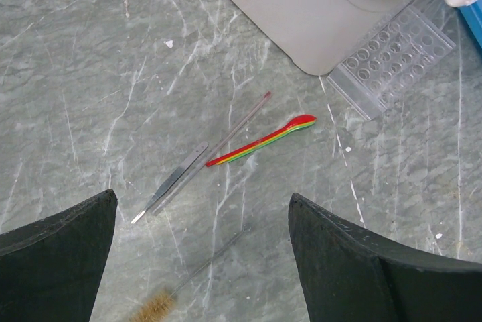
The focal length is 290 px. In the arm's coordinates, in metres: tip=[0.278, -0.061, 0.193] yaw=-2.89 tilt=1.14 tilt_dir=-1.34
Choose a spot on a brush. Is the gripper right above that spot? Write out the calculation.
Brush: pixel (158, 306)
Where the gripper would land: (199, 218)
Gap right in the picture ≈ -0.040 m
Gap up in the picture ≈ -0.093 m
Picture right, in the arm's axes = (cos(yaw), sin(yaw)) = (cos(-2.89), sin(-2.89)) = (-0.969, -0.249)
Picture up, in the arm's axes = (-sin(yaw), cos(yaw)) = (0.249, -0.969)
Move = gap right × picture right + gap up × picture up = -0.040 × (-0.969, -0.249) + (-0.093) × (0.249, -0.969) = (0.016, 0.100) m
Target = tip + move = (0.278, -0.061) + (0.016, 0.100) = (0.294, 0.039) m
Length of the move = √(0.016² + 0.100²) = 0.101 m
Lined up (within 0.02 m)? 0.101 ≥ 0.02, so no
